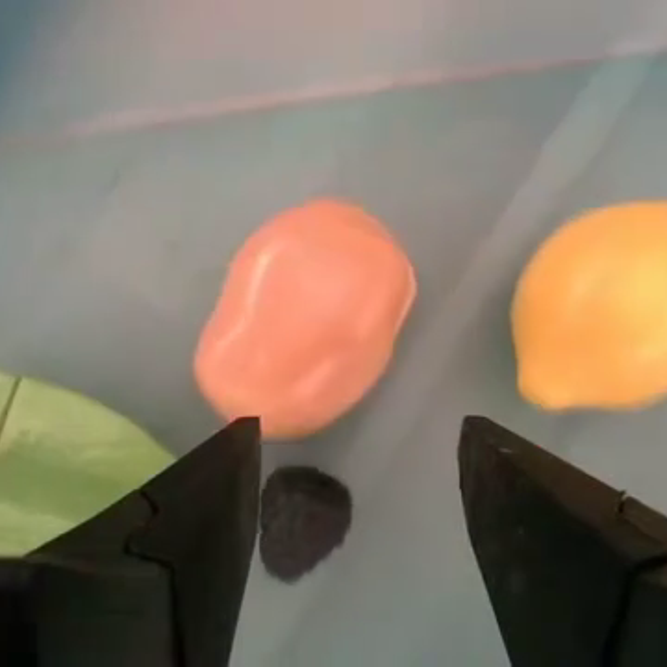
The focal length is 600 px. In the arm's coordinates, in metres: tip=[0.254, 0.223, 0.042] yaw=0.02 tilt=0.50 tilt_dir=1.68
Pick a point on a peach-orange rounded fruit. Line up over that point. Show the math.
Peach-orange rounded fruit: at (304, 315)
Going straight down, the gripper lands at: (359, 439)
Gap right in the image ≈ -0.011 m
Gap up in the image ≈ 0.025 m
Image right, in the arm's axes = (cos(yaw), sin(yaw)) = (cos(0.02), sin(0.02)) = (1.000, 0.020)
Image up, in the arm's axes = (-sin(yaw), cos(yaw)) = (-0.020, 1.000)
Move = gap right × image right + gap up × image up = -0.011 × (1.000, 0.020) + 0.025 × (-0.020, 1.000) = (-0.011, 0.025) m
Target = tip + move = (0.254, 0.223) + (-0.011, 0.025) = (0.243, 0.248) m
Distance to move = √((-0.011)² + 0.025²) = 0.027 m
Already lined up (within 0.02 m)? 0.027 ≥ 0.02, so no
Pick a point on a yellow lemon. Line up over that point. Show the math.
Yellow lemon: at (623, 301)
Going straight down, the gripper lands at: (359, 439)
Gap right in the image ≈ 0.052 m
Gap up in the image ≈ 0.027 m
Image right, in the arm's axes = (cos(yaw), sin(yaw)) = (cos(0.02), sin(0.02)) = (1.000, 0.020)
Image up, in the arm's axes = (-sin(yaw), cos(yaw)) = (-0.020, 1.000)
Move = gap right × image right + gap up × image up = 0.052 × (1.000, 0.020) + 0.027 × (-0.020, 1.000) = (0.051, 0.028) m
Target = tip + move = (0.254, 0.223) + (0.051, 0.028) = (0.305, 0.251) m
Distance to move = √(0.051² + 0.028²) = 0.058 m
Already lined up (within 0.02 m)? 0.058 ≥ 0.02, so no
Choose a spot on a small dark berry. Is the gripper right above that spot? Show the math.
Small dark berry: at (304, 519)
Going straight down, the gripper lands at: (359, 439)
Gap right in the image ≈ -0.013 m
Gap up in the image ≈ -0.020 m
Image right, in the arm's axes = (cos(yaw), sin(yaw)) = (cos(0.02), sin(0.02)) = (1.000, 0.020)
Image up, in the arm's axes = (-sin(yaw), cos(yaw)) = (-0.020, 1.000)
Move = gap right × image right + gap up × image up = -0.013 × (1.000, 0.020) + (-0.020) × (-0.020, 1.000) = (-0.013, -0.020) m
Target = tip + move = (0.254, 0.223) + (-0.013, -0.020) = (0.241, 0.203) m
Distance to move = √((-0.013)² + (-0.020)²) = 0.024 m
Lined up (within 0.02 m)? 0.024 ≥ 0.02, so no
